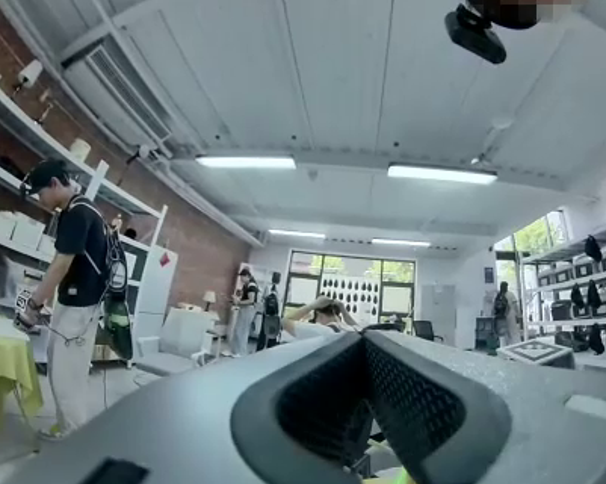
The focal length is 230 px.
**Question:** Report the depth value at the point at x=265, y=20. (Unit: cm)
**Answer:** The point at x=265, y=20 sits about 129.6 centimeters away.

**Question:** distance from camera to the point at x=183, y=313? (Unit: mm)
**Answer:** That's 2459 millimeters.

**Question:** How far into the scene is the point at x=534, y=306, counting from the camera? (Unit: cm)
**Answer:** Its depth is about 434.0 centimeters.

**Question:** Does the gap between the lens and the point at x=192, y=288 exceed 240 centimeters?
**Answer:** Yes

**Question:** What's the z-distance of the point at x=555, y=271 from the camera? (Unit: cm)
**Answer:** I'd estimate 178.5 centimeters.

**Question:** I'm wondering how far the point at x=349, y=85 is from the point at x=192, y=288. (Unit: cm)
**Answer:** They're about 465.4 centimeters apart.

